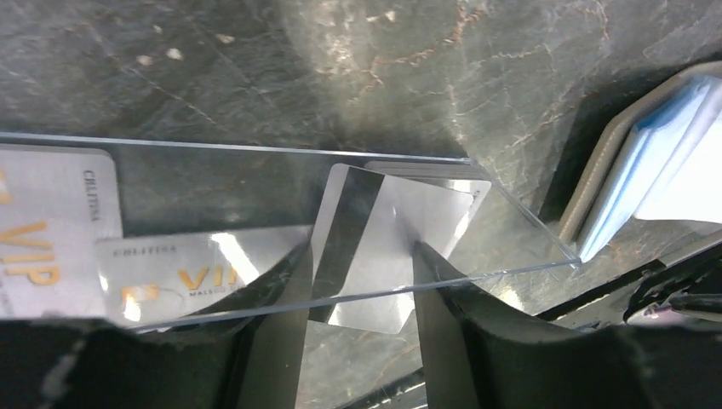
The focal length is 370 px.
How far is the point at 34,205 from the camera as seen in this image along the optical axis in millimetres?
105

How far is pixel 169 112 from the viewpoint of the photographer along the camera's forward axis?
103 mm

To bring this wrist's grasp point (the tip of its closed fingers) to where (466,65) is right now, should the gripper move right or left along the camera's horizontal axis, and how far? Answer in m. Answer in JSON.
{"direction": "right", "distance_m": 0.037}

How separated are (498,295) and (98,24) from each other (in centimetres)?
27.2

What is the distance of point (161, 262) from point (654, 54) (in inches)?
8.87

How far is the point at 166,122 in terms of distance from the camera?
0.342ft

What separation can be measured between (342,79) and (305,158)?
3.1cm

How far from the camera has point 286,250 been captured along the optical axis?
15.5 centimetres

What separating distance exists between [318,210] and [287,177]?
0.064 feet

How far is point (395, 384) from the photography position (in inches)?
12.65

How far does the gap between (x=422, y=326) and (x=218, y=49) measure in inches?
4.13

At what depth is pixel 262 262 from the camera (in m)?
0.154

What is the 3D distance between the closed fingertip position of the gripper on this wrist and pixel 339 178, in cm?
3.2

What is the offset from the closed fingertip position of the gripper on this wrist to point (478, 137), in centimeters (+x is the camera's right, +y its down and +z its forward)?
(5.0, -4.7, 0.7)

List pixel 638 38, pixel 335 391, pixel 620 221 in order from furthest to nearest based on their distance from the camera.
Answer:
pixel 335 391, pixel 620 221, pixel 638 38

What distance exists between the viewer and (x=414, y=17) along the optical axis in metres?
0.112

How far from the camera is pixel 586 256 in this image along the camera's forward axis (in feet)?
0.697

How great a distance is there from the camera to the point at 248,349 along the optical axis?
0.068 metres

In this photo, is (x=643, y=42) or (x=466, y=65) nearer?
(x=466, y=65)

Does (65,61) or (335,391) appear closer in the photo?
(65,61)

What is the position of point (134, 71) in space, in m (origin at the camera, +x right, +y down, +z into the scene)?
(-0.059, -0.034, 0.093)

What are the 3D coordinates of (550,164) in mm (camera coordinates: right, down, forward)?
(94, -22, 189)

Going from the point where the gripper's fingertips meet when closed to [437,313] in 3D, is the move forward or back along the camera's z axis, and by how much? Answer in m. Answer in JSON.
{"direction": "back", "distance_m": 0.049}

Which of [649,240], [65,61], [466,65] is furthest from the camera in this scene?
[649,240]

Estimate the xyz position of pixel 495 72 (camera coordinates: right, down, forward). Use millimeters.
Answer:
(48, -50, 137)

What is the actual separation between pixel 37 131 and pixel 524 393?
124 millimetres

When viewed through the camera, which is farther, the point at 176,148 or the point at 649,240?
the point at 649,240
